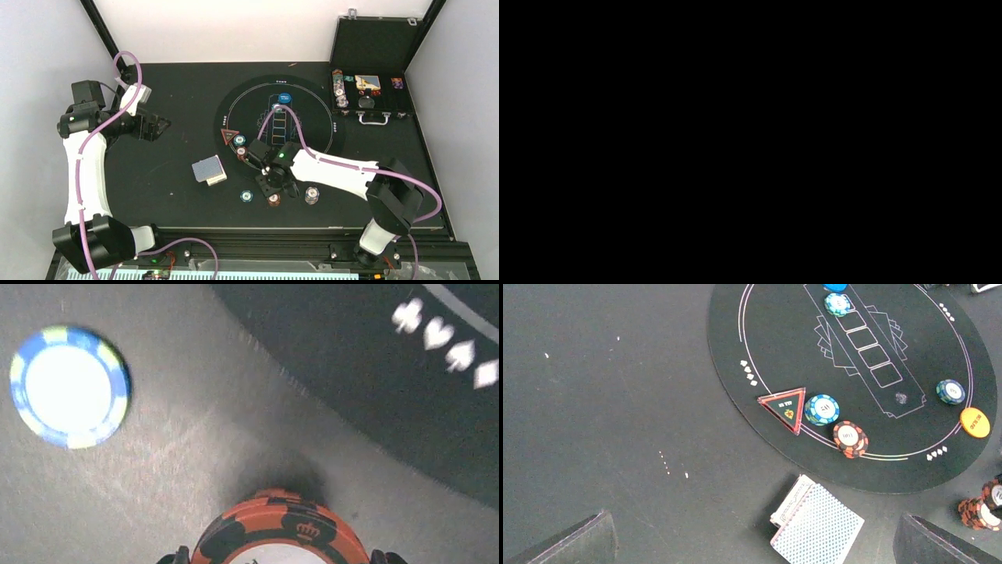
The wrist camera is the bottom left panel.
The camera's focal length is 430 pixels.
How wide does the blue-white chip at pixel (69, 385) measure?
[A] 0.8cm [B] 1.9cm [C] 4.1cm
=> C
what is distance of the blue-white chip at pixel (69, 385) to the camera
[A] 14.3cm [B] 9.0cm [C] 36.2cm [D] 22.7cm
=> A
